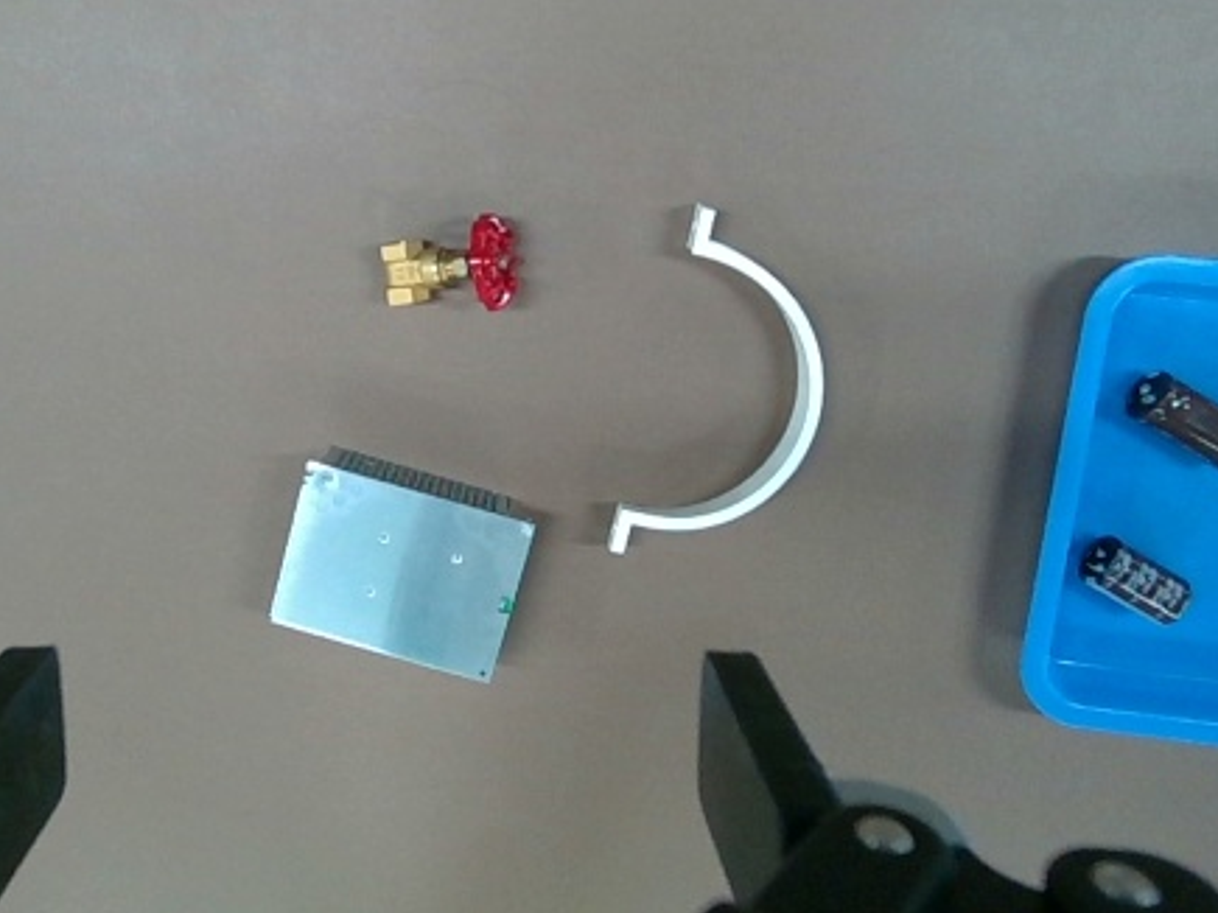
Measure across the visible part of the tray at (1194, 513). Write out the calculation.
Real span: about 26.3 cm
Edge pixels: (1175, 739), (1217, 262)
Span in the image = sqrt((1217 - 1175)^2 + (739 - 262)^2) = 479 px
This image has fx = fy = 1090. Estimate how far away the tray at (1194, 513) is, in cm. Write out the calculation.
Depth = focal length * real span / span in the image = 1090 * 26.3 / 479 = 59.8 cm
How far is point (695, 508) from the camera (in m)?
0.616
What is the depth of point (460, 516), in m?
0.596
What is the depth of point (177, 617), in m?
0.656
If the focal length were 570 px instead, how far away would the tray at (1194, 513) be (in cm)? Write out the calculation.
Depth = focal length * real span / span in the image = 570 * 26.3 / 479 = 31.3 cm
